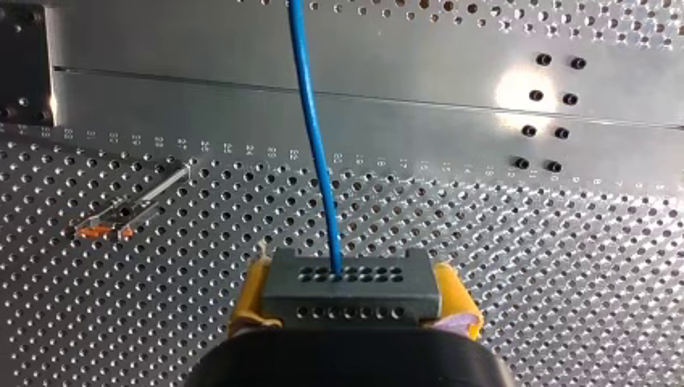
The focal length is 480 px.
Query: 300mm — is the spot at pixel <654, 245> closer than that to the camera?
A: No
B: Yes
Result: A
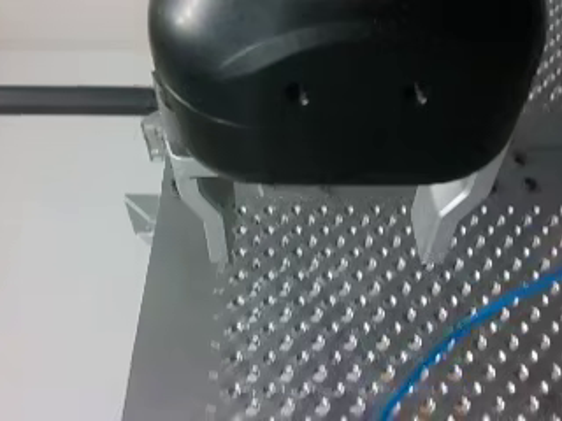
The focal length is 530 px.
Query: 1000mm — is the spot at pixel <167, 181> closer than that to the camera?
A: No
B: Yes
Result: B
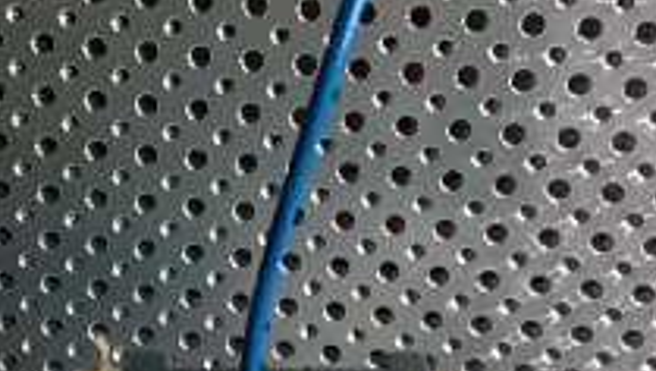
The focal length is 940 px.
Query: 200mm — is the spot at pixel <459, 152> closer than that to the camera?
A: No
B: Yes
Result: A
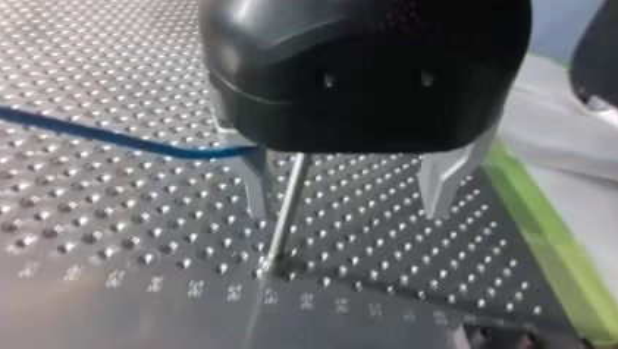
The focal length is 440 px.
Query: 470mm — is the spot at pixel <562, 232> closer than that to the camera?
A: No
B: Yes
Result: B
